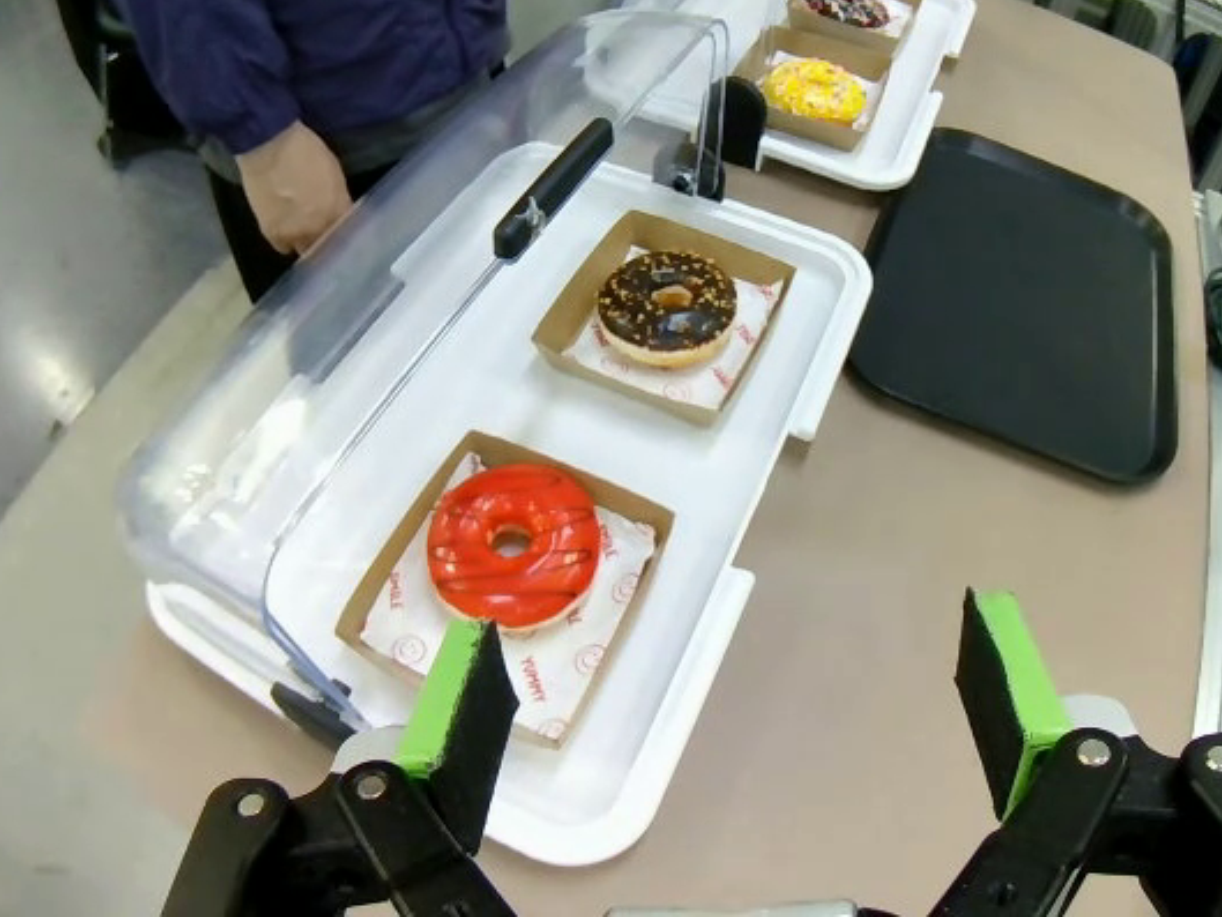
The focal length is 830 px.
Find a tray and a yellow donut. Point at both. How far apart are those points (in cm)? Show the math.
Tray: pixel (1017, 326), depth: about 60.5 cm
Yellow donut: pixel (807, 86), depth: about 71.3 cm
Gap in the image plane: about 27.1 cm
Depth gap = 71.3 - 60.5 = 10.8 cm
Distance = sqrt(gap in the image plane^2 + depth gap^2) = sqrt(27.1^2 + 10.8^2) = 29.2 cm
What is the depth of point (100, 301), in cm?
164.5
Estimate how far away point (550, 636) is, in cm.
42.5
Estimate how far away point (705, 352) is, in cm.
53.0
